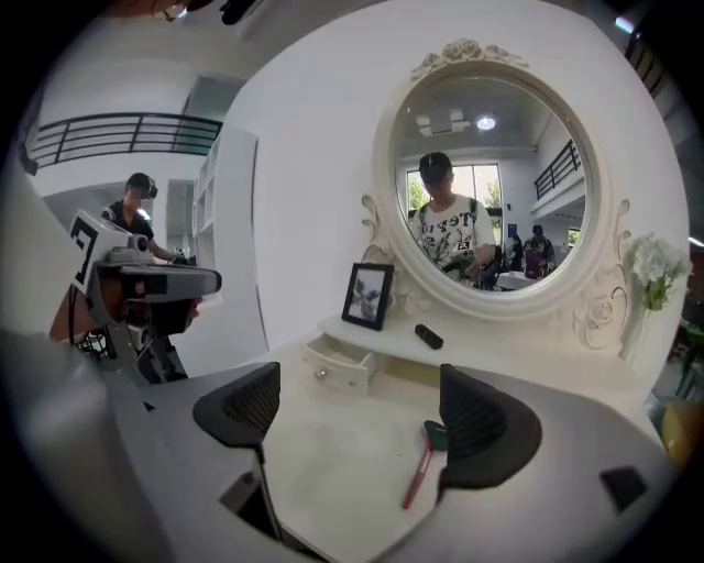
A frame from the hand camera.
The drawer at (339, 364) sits 0.280 metres from the camera.
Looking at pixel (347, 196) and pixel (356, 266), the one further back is pixel (347, 196).
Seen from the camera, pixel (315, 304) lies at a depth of 0.683 metres.
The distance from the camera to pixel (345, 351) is 0.390 metres.
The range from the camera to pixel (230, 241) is 0.876 metres.
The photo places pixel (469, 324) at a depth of 0.313 metres.
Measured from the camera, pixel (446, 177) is 0.319 metres away.
